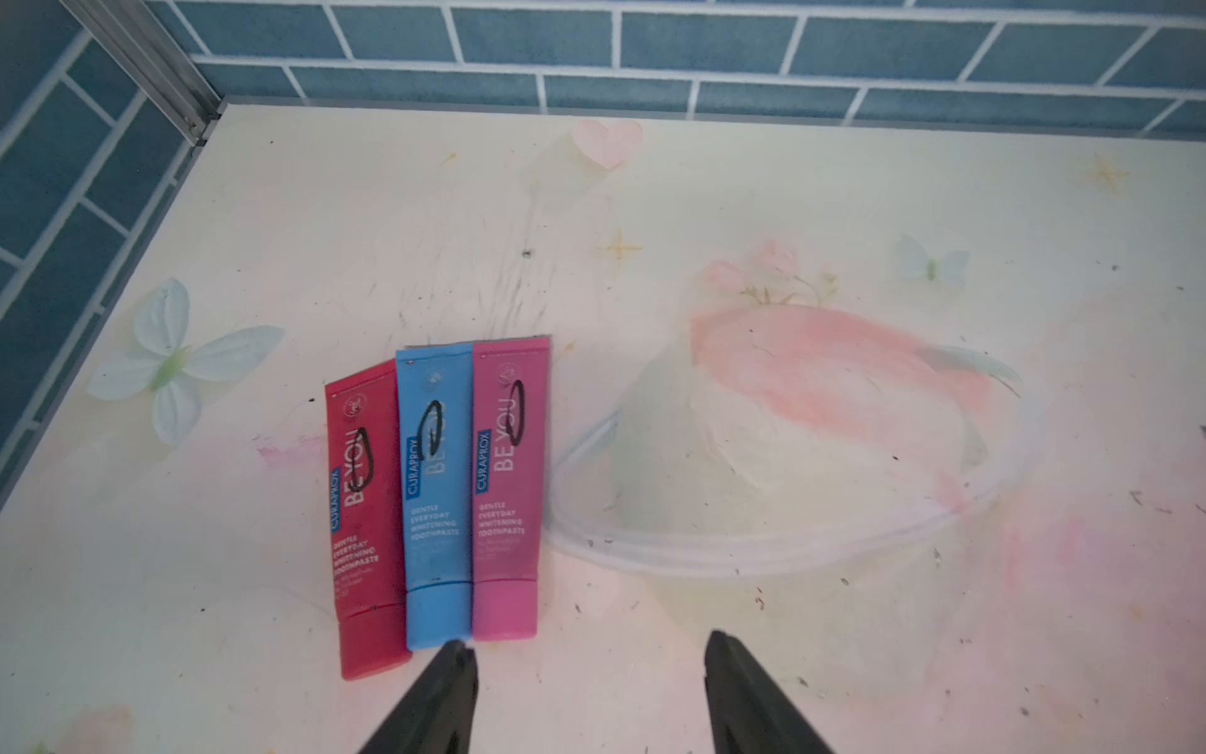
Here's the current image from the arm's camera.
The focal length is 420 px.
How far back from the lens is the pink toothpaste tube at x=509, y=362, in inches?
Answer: 9.4 in
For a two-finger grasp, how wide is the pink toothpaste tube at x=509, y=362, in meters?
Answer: 0.034 m
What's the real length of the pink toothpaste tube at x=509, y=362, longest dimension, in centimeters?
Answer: 14.2 cm
